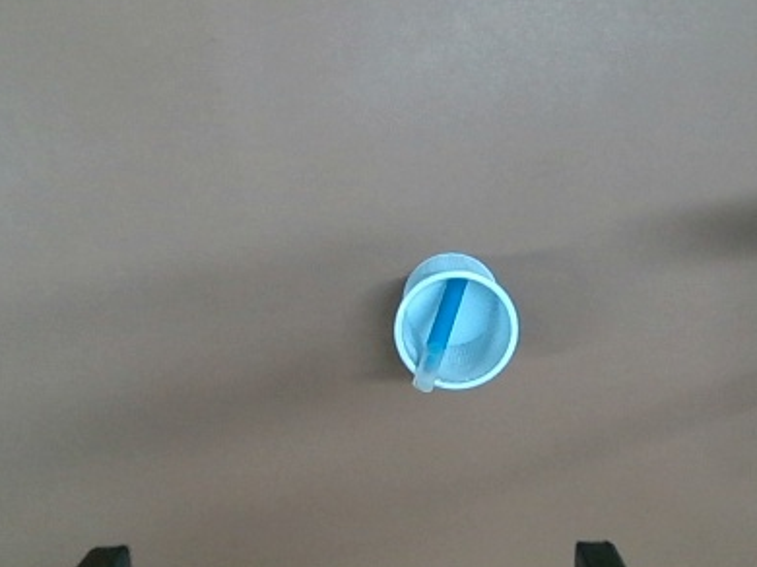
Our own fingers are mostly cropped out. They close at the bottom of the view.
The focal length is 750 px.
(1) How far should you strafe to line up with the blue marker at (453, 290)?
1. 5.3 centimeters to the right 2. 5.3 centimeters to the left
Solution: 1
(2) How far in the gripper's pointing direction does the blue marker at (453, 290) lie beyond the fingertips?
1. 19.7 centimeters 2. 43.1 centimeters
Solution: 2
